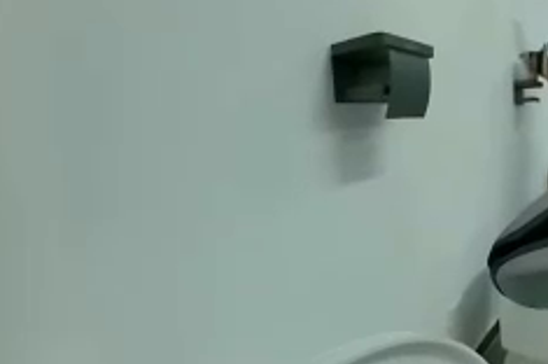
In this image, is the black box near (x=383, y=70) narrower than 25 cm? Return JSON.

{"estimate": true}

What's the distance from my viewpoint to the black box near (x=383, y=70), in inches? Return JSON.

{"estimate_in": 20.4}

